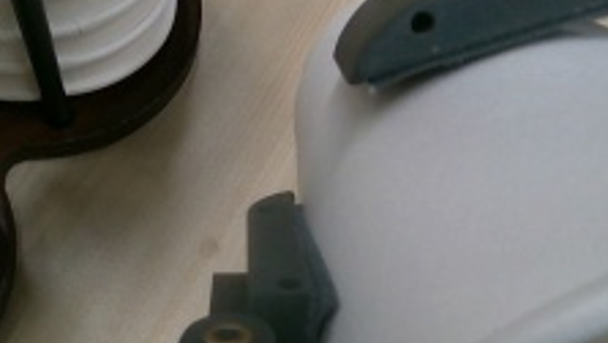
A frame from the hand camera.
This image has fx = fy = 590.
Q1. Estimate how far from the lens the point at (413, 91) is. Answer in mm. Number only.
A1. 89

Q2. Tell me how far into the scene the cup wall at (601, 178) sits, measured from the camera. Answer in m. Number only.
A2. 0.064

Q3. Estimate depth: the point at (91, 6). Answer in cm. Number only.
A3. 14.2

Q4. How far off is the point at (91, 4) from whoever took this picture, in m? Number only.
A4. 0.141

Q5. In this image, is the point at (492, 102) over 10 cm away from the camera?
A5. No

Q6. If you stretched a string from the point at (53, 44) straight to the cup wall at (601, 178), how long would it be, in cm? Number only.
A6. 12.8

